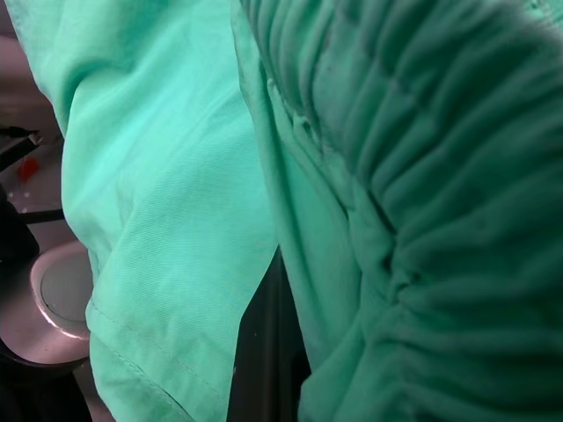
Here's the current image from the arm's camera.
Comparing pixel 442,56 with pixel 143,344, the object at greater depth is pixel 143,344.
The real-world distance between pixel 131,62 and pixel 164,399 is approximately 119 millimeters.
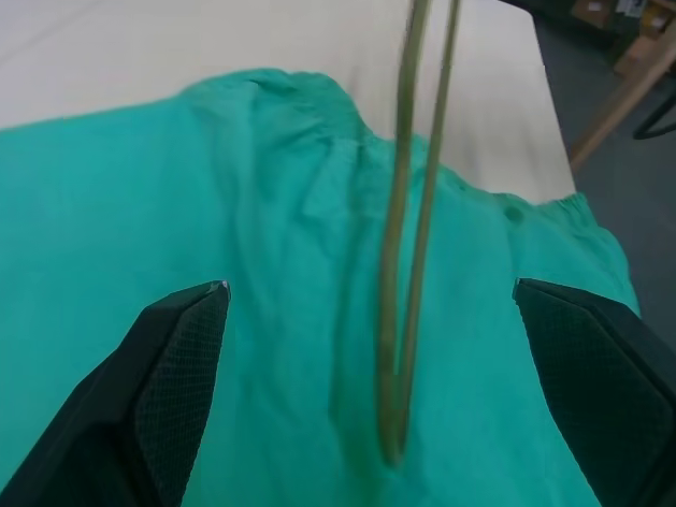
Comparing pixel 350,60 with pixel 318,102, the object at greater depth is pixel 350,60.
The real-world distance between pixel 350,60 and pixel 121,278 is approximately 273 millimeters.
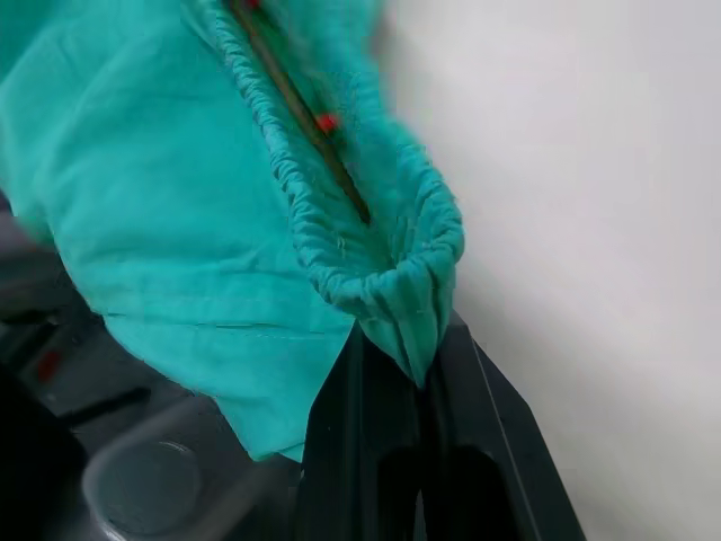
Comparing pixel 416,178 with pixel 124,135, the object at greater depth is pixel 124,135.
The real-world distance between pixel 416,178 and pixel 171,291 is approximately 87 millimeters.
